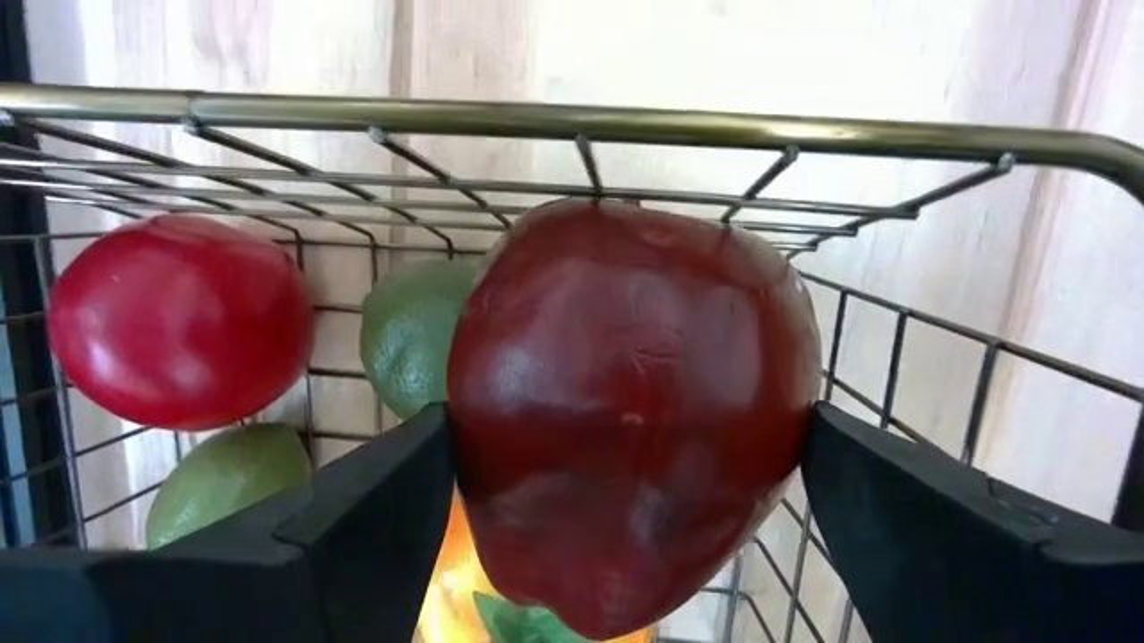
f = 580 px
Width-wise, the dark maroon apple comes in at 2.4 in.
Depth-wise, of the dark maroon apple and the red fruit, the nearer is the dark maroon apple.
